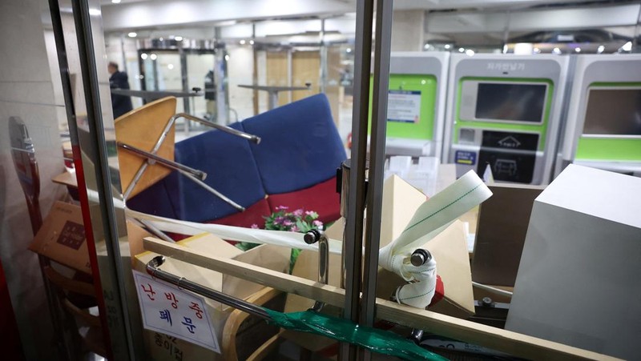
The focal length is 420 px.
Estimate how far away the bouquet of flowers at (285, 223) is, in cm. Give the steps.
Edge pixels: (235, 245), (323, 226)
True size ≈ 32.2 cm
Size in pixels = sqrt((323 - 235)^2 + (245 - 226)^2) = 90 px
Depth = focal length * true size / size in pixels = 420 * 32.2 / 90 = 150.3 cm
